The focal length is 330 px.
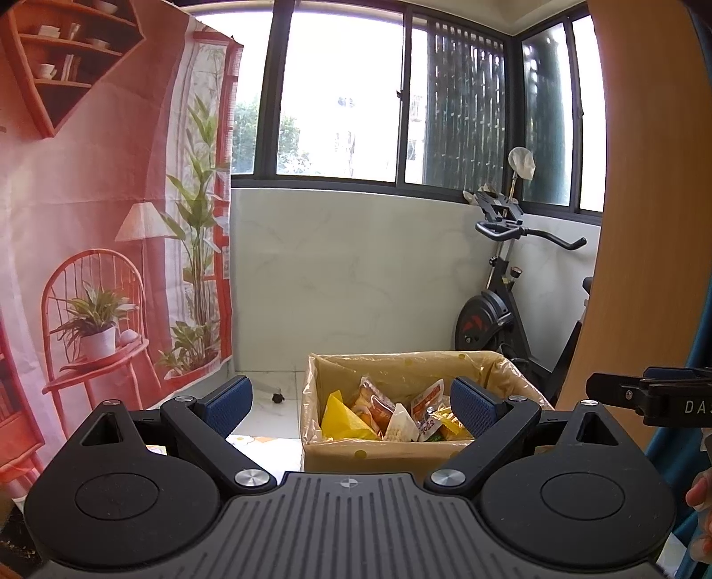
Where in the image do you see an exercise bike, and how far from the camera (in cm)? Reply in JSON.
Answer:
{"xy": [503, 307], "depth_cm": 140.8}

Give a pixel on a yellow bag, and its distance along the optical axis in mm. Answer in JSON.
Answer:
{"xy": [343, 417], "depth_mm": 382}

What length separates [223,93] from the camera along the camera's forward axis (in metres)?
1.126

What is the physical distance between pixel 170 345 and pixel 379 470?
1.098 m

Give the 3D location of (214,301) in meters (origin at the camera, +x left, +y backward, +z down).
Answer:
(0.586, -1.347, -0.004)

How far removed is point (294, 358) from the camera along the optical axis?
1799 mm

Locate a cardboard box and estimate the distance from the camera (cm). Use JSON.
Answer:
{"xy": [383, 454], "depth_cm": 27.7}

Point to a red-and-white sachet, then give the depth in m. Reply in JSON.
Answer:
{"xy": [430, 401], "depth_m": 0.418}

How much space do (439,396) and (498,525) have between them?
0.387 meters

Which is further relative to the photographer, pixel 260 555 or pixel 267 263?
pixel 267 263

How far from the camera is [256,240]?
1600mm

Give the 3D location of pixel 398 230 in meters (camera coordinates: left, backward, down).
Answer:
(-0.243, -1.704, -0.377)

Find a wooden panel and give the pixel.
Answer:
(645, 201)

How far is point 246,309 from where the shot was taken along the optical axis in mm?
1681

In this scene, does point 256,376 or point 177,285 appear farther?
point 256,376

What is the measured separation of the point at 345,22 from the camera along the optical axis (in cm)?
144.6

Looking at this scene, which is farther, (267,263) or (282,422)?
(267,263)

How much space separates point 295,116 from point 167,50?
898 mm

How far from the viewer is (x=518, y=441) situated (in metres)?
0.073

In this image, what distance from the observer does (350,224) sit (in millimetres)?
1657

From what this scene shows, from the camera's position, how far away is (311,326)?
1.770m

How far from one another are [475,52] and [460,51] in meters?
0.112

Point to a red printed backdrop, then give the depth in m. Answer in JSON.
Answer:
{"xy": [98, 214], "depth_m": 0.734}
